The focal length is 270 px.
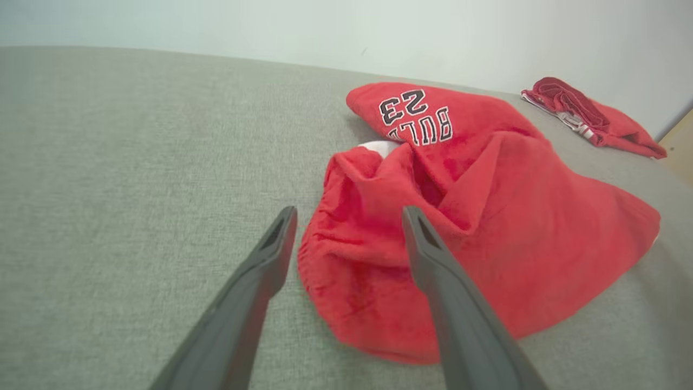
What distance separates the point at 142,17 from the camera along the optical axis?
42.7 cm

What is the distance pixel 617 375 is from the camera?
0.156 m

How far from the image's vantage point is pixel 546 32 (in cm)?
59.1

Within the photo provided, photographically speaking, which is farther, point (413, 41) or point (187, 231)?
point (413, 41)

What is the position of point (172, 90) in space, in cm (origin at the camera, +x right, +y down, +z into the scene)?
(-17.2, -11.4, 25.1)

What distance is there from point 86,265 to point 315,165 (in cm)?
15.3

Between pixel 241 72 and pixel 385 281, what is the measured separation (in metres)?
0.303

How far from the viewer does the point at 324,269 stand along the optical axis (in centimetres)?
13.7

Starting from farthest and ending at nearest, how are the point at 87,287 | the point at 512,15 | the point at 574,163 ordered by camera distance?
the point at 512,15
the point at 574,163
the point at 87,287

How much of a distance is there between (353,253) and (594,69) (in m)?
0.964

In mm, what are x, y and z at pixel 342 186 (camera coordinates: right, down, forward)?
(-3, -11, 153)

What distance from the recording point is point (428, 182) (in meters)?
0.171

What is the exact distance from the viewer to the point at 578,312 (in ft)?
0.586

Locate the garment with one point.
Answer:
[487, 217]

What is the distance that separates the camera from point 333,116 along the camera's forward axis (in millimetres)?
265

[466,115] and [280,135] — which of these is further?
[280,135]

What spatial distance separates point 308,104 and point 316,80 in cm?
7.8

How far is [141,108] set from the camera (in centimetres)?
22.2
